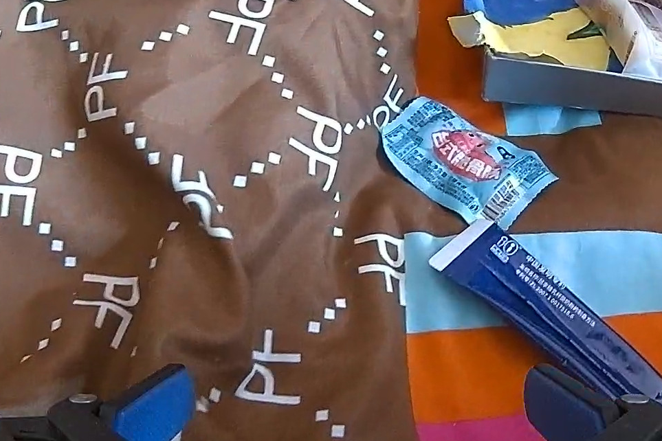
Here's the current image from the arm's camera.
Input: Placing a thin print of this photo face down on a lightbox and looking down through the paper, which side would the grey tray at [511, 77] appear on: left or right?
Output: left
Input: Where should a robot be, right or left of the brown cloth at [106, 58], to pull it away from the side edge of the picture it's nearest?
Output: right
